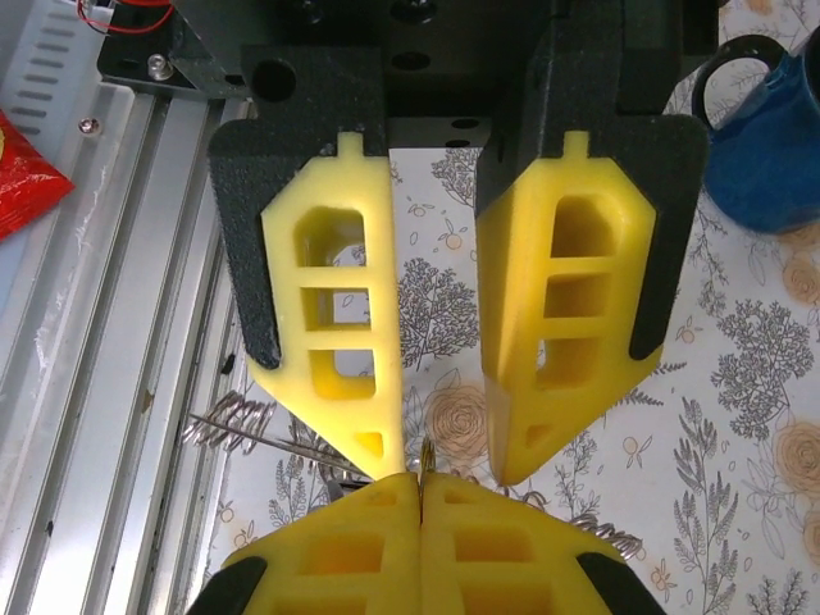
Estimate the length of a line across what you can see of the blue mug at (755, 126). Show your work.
Real size ≈ 10.9 cm
Endpoints: (755, 35), (755, 229)
Size in the image = 229 − 35 = 194 px
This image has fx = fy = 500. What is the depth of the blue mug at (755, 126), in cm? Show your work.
Depth = focal length × real size ÷ size in the image = 500 × 10.9 ÷ 194 = 28.1 cm
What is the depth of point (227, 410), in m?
0.24
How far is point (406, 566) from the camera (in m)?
0.06
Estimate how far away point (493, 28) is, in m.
0.07
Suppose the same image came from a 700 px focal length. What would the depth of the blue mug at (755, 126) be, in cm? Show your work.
Depth = focal length × real size ÷ size in the image = 700 × 10.9 ÷ 194 = 39.3 cm
